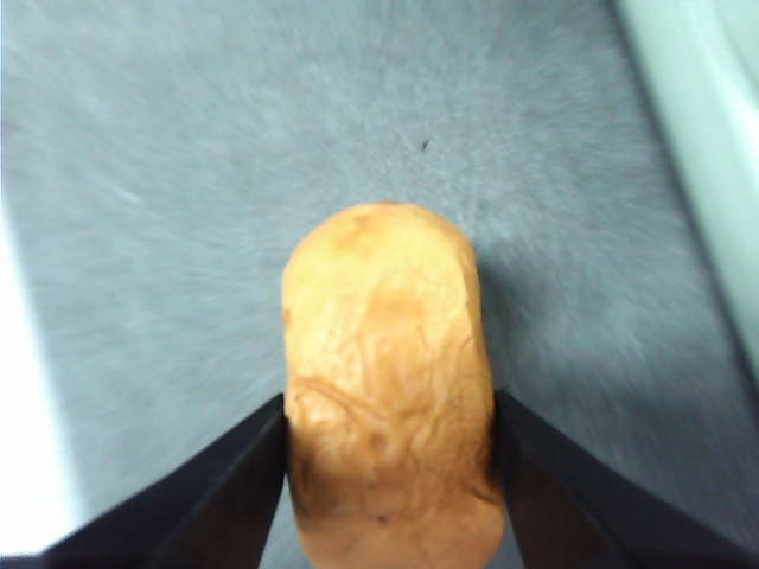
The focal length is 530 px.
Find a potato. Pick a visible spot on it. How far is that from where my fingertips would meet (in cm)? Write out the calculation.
Where the fingertips would meet: at (393, 411), depth ≈ 12.3 cm
Potato: at (386, 379), depth ≈ 10.5 cm
Forward = object depth - fingertip depth = 10.5 - 12.3 = -1.8 cm
Right of the fingertips ≈ -0.2 cm
Down from the fingertips ≈ -1.1 cm
Total distance = sqrt(forward^2 + right^2 + down^2) = sqrt((-1.8)^2 + (-0.2)^2 + (-1.1)^2) = 2.1 cm
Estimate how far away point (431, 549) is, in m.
0.108
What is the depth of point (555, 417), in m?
0.169
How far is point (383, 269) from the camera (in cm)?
10.8
